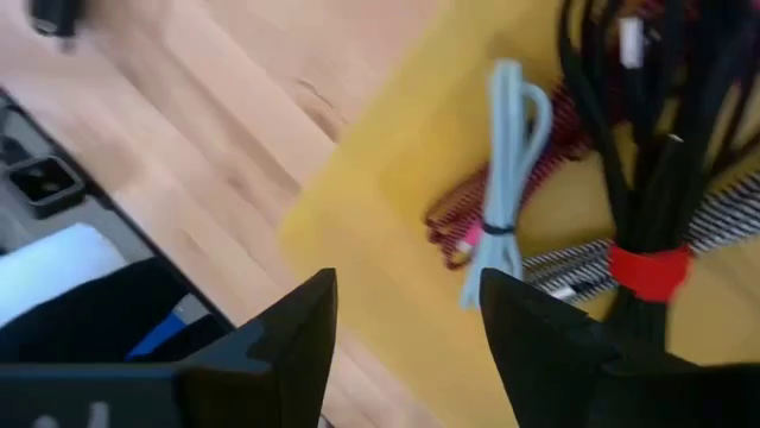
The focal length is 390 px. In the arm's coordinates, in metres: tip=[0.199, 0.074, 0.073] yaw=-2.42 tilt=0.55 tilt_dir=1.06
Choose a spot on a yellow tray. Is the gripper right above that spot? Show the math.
Yellow tray: pixel (412, 149)
Spot straight below the gripper: (487, 185)
Offset right in the image: about -0.041 m
Offset up in the image: about 0.005 m
Image right, in the arm's axes = (cos(yaw), sin(yaw)) = (cos(-2.42), sin(-2.42)) = (-0.751, -0.661)
Image up, in the arm's axes = (-sin(yaw), cos(yaw)) = (0.661, -0.751)
Move = offset right * image right + offset up * image up = -0.041 * (-0.751, -0.661) + 0.005 * (0.661, -0.751) = (0.034, 0.023) m
Goal = tip + move = (0.199, 0.074) + (0.034, 0.023) = (0.233, 0.097) m
Length of the move = sqrt(0.034^2 + 0.023^2) = 0.041 m
Lined up (within 0.02 m)? 0.041 >= 0.02, so no
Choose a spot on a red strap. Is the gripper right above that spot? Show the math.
Red strap: pixel (650, 274)
Spot straight below the gripper: (487, 185)
Offset right in the image: about 0.062 m
Offset up in the image: about -0.009 m
Image right, in the arm's axes = (cos(yaw), sin(yaw)) = (cos(-2.42), sin(-2.42)) = (-0.751, -0.661)
Image up, in the arm's axes = (-sin(yaw), cos(yaw)) = (0.661, -0.751)
Move = offset right * image right + offset up * image up = 0.062 * (-0.751, -0.661) + (-0.009) * (0.661, -0.751) = (-0.053, -0.034) m
Goal = tip + move = (0.199, 0.074) + (-0.053, -0.034) = (0.146, 0.040) m
Length of the move = sqrt((-0.053)^2 + (-0.034)^2) = 0.063 m
Lined up (within 0.02 m)? 0.063 >= 0.02, so no
